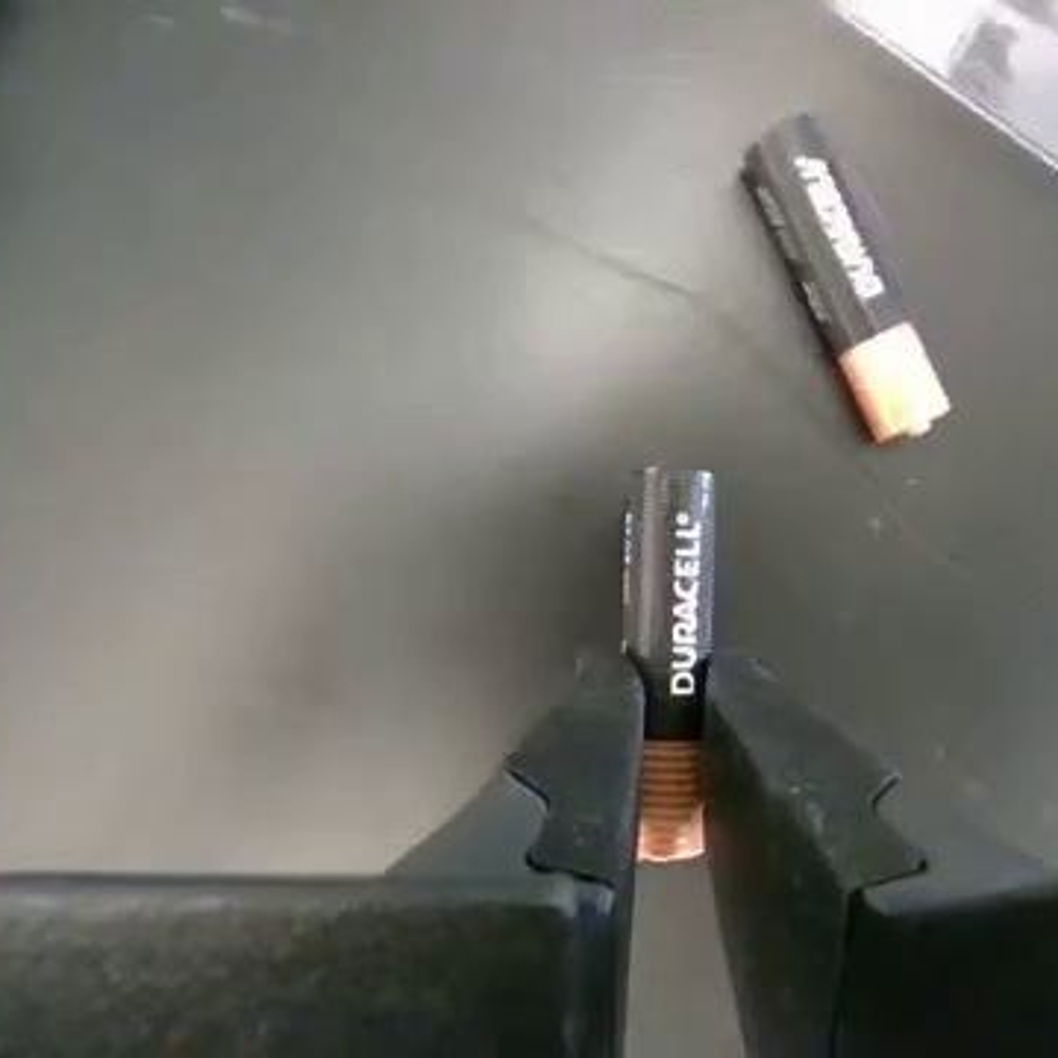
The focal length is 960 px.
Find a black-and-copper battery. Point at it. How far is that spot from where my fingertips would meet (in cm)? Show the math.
Where the fingertips would meet: pixel (670, 705), depth ≈ 11.0 cm
Black-and-copper battery: pixel (818, 207), depth ≈ 12.7 cm
Ahead = object depth - fingertip depth = 12.7 - 11.0 = 1.7 cm
Right of the fingertips ≈ 2.2 cm
Down from the fingertips ≈ -6.3 cm
Distance = √(ahead² + right² + down²) = √(1.7² + 2.2² + (-6.3)²) = 6.9 cm
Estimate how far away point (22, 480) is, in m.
0.13
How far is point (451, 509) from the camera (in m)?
0.13
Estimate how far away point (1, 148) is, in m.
0.13
